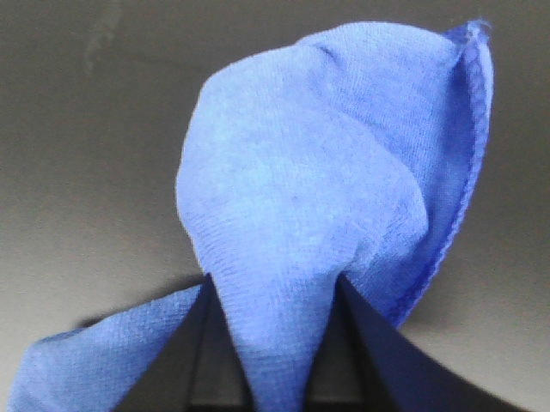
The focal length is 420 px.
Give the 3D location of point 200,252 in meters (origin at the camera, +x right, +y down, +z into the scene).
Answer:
(-0.019, 0.016, 0.110)

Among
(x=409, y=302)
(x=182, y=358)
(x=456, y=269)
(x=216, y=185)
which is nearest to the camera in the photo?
(x=182, y=358)

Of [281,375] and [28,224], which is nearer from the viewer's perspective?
[281,375]

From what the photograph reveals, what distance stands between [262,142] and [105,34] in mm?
105

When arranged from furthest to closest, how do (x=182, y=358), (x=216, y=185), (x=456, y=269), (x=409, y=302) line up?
(x=456, y=269) > (x=409, y=302) > (x=216, y=185) > (x=182, y=358)

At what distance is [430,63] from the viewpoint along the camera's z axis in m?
0.14

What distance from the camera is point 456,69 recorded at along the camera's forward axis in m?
0.14

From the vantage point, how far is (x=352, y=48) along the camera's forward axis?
13.8cm

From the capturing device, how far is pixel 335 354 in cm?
8.5

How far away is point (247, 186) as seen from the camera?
106mm

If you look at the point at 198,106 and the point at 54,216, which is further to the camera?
the point at 54,216

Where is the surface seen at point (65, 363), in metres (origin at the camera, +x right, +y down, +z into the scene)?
(-0.064, 0.053, 0.131)

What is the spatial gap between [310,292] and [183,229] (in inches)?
3.00

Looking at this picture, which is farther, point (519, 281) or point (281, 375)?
point (519, 281)

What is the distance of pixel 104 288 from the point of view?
0.16 m

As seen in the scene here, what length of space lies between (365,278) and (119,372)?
0.08 metres

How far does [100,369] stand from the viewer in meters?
0.13

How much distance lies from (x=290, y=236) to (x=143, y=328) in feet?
0.21

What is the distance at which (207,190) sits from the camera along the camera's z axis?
0.11 meters

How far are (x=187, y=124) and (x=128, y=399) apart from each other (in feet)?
0.38

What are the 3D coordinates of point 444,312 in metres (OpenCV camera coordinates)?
(0.062, 0.044, 0.155)

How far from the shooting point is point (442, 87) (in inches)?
5.46

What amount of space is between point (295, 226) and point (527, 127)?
121 mm
